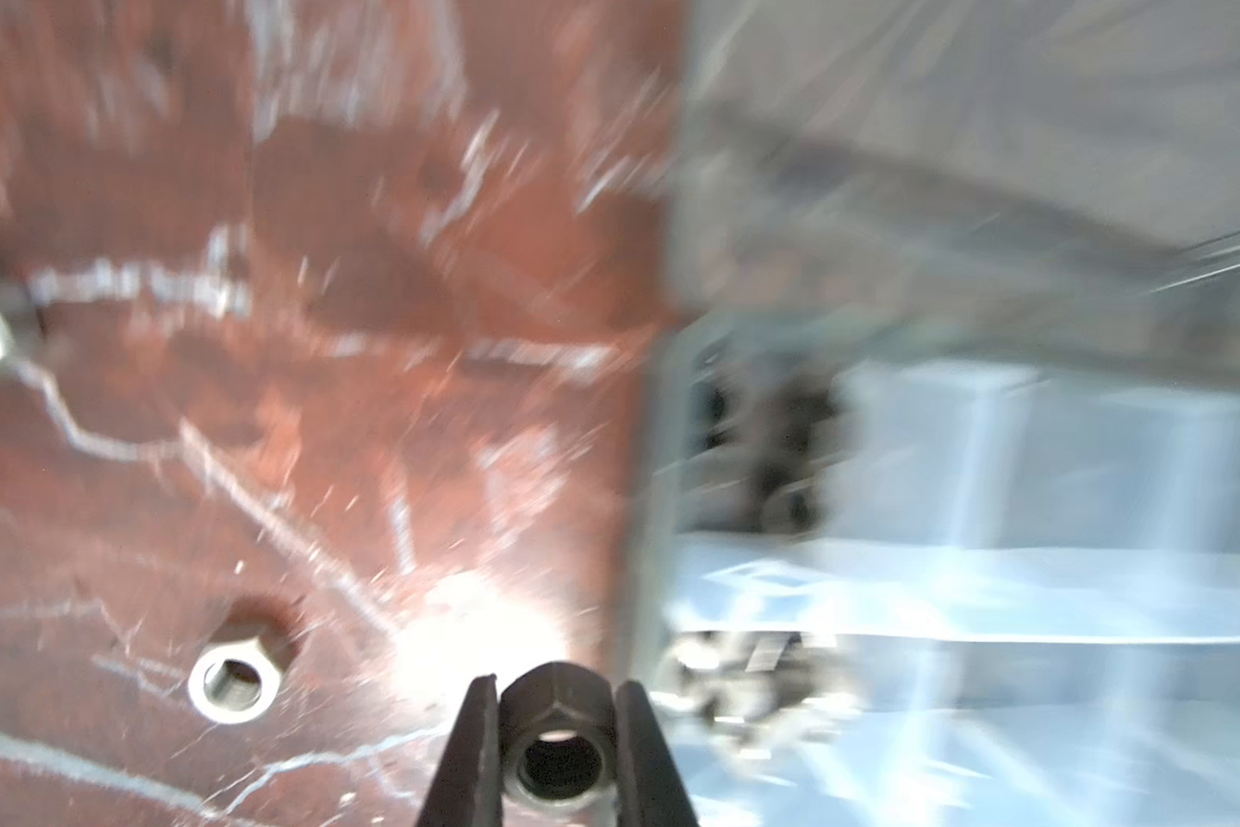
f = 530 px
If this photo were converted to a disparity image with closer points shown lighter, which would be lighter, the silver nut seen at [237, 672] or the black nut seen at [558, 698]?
the black nut
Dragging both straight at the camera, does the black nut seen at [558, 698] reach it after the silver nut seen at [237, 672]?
no
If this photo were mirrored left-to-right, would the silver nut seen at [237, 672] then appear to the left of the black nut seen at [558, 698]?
no
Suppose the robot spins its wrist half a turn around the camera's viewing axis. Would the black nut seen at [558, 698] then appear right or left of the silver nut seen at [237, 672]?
left
